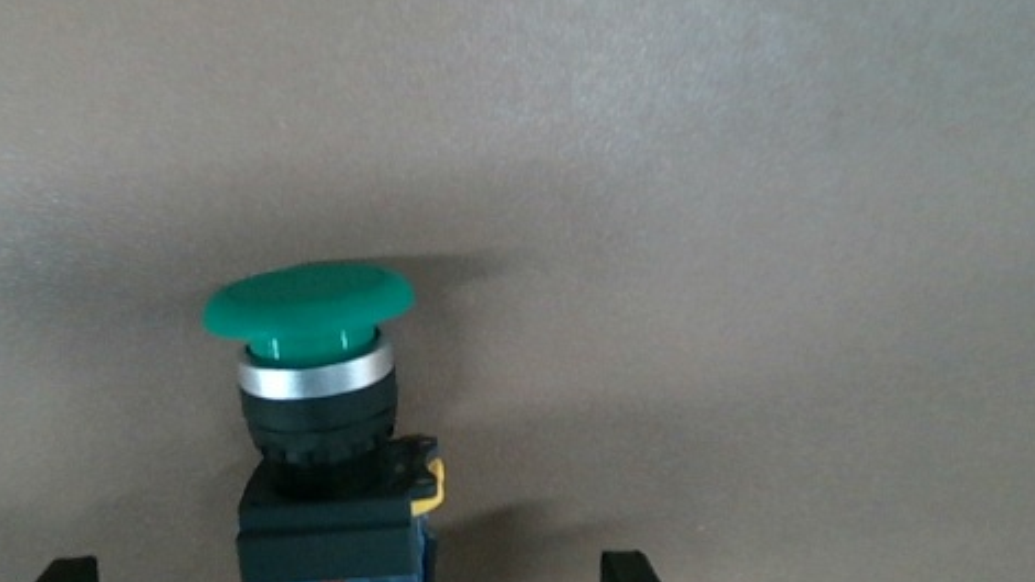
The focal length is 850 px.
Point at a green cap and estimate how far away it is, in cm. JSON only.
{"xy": [306, 312], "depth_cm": 15.2}
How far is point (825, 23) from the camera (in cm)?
16.8
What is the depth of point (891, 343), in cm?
17.6
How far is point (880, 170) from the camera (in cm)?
17.1
